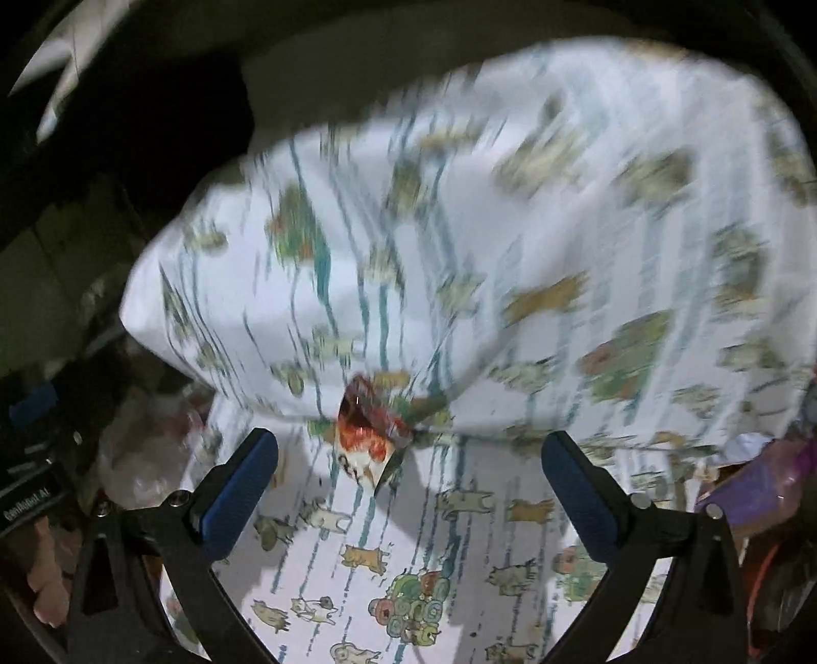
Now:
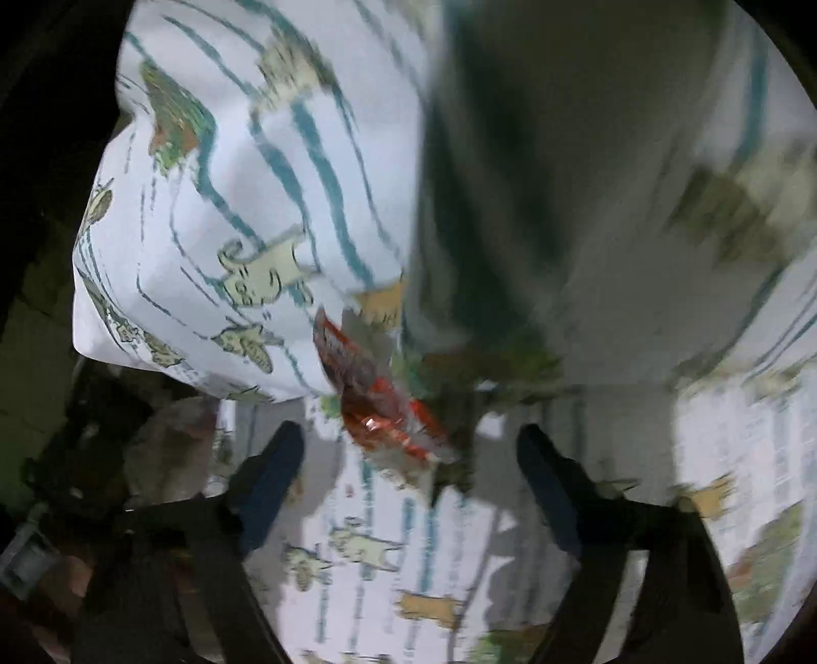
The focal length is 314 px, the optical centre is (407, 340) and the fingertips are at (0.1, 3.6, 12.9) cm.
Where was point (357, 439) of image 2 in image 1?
[345, 442]
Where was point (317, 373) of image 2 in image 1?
[335, 403]
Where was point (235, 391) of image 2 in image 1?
[256, 402]
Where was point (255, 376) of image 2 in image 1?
[280, 396]
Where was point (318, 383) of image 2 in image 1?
[329, 410]
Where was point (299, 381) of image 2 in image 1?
[317, 406]
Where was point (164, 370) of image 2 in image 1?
[199, 370]
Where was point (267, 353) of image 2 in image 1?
[303, 386]
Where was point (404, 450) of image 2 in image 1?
[370, 452]
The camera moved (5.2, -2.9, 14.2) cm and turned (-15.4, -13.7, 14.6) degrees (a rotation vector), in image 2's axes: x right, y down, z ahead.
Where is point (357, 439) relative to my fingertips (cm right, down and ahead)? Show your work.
Same point in image 1: (345, 442)
Lens distortion: too large to triangulate
Depth by eye: about 15.1 cm
Right of the camera: about -2.5 cm
Down from the camera: about 5.0 cm
Offset = (right, down, depth) - fingertips = (-2.5, 5.0, 15.1) - (0.1, 3.6, 12.9) = (-2.6, 1.4, 2.2) cm
Between the fingers? no
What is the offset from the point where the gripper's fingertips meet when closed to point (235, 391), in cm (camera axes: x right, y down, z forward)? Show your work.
Same point in image 1: (256, 402)
Lens distortion: large, but it has little effect on this depth
Corrected for the turn = (256, 402) rotated by (15.4, 13.7, -14.6) degrees = (351, 339)
Shift in x = 351 - 235 = 116 px
Pixels from centre = 351 - 407 = -56 px
Depth = (focal length * move right - pixels from centre * move ahead) / shift = (314 * 5.2 - (-56) * 14.2) / 116 = (1632.8 - (-795.2)) / 116 = 2428 / 116 = 20.9 cm
Right of the camera: about -12.9 cm
Down from the camera: about 3.8 cm
Offset = (right, down, depth) - fingertips = (-12.9, 3.8, 20.9) - (0.1, 3.6, 12.9) = (-13.0, 0.2, 8.0) cm
Between the fingers? no
